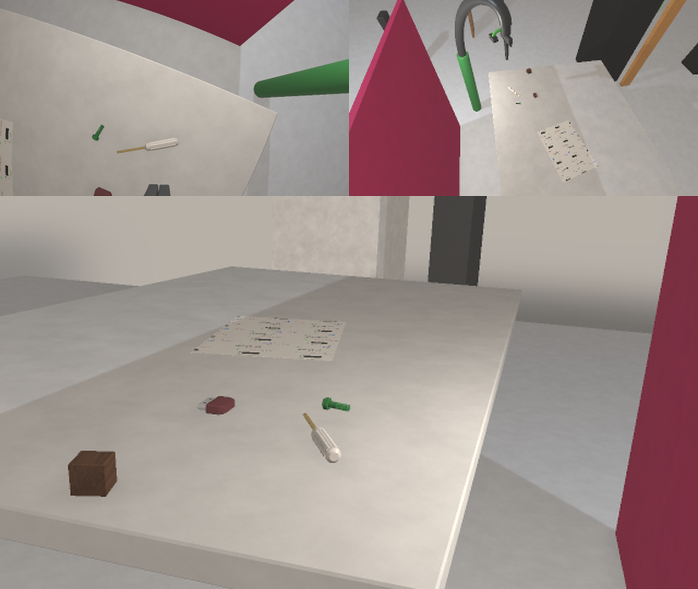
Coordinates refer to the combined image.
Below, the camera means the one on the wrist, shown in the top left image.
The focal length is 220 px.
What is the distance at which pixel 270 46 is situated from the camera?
109.6cm

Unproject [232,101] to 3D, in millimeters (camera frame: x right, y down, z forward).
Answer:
(110, 7, 406)

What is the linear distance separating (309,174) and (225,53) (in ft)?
2.860

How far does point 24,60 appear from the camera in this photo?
0.406m

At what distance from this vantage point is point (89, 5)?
3.598 ft

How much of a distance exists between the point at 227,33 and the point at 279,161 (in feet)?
2.431

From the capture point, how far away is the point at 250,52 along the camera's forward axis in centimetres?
109.4

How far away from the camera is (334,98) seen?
1.092 metres

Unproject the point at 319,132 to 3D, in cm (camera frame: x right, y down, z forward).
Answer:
(86.0, 20.1, 108.7)

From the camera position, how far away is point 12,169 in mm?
400

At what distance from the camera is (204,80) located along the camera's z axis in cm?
109.0

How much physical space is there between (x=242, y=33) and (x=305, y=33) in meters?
0.502

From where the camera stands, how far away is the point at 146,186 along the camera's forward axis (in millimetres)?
402
